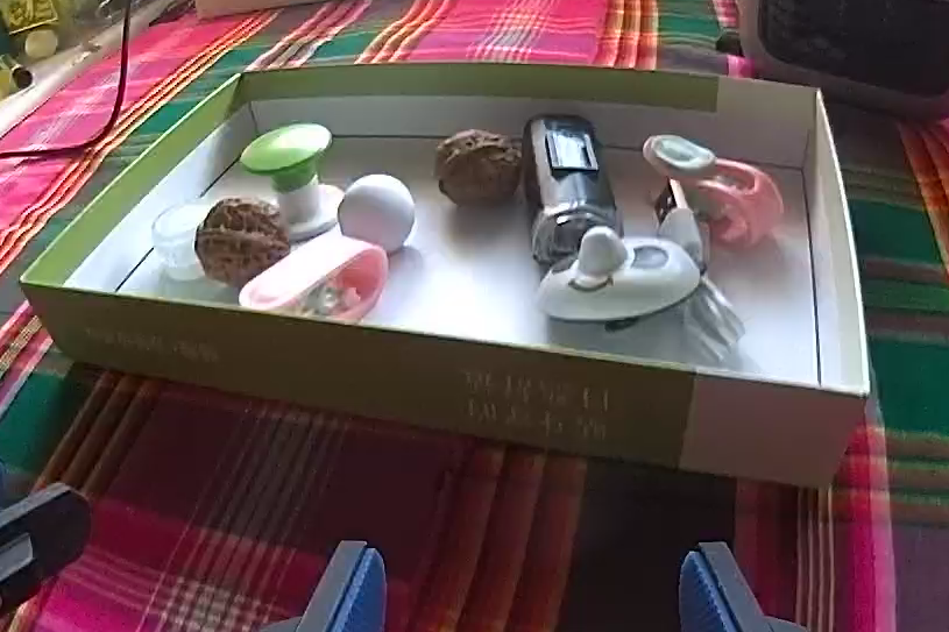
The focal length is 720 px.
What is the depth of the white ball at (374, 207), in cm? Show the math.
Physical size ≈ 2.4 cm
Edges: (342, 194), (412, 223)
Size in the image = √((412 − 342)² + (223 − 194)²) = 76 px
Depth = focal length × physical size ÷ size in the image = 720 × 2.4 ÷ 76 = 22.7 cm
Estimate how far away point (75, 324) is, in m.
0.190
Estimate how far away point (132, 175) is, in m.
0.227
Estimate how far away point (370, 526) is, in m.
0.166
